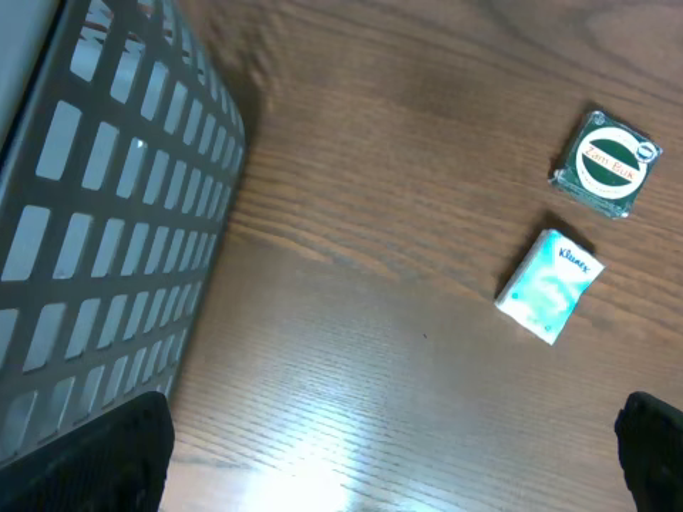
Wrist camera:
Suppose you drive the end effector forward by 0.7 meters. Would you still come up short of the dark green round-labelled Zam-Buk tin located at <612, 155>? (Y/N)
N
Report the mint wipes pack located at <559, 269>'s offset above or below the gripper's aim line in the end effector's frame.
Down 90 millimeters
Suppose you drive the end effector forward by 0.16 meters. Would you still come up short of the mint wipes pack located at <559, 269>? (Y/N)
Y
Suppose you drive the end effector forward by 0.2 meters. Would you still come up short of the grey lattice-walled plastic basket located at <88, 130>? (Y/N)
N
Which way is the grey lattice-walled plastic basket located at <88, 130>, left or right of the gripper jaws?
Left
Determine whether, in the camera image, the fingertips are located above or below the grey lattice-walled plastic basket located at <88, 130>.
Below
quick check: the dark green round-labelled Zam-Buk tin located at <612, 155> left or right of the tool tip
Right
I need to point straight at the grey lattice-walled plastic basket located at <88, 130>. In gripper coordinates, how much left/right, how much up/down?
Left 111 millimeters, up 40 millimeters
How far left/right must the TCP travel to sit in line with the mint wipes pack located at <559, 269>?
Right 127 millimeters
